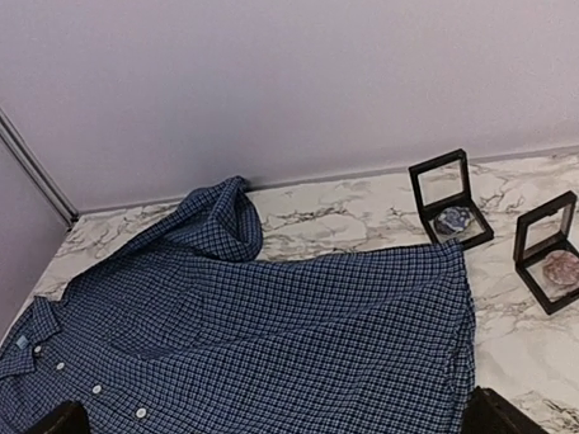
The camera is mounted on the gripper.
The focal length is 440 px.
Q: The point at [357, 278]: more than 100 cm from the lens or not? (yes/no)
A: no
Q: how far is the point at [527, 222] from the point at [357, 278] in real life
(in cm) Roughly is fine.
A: Roughly 20 cm.
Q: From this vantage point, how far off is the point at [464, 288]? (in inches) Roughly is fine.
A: Somewhere near 17 in.
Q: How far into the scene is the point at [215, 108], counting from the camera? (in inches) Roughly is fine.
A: 25 in from the camera.
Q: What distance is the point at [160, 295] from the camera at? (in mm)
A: Somewhere near 581 mm.
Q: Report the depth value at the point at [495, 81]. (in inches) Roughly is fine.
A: About 20 in from the camera.
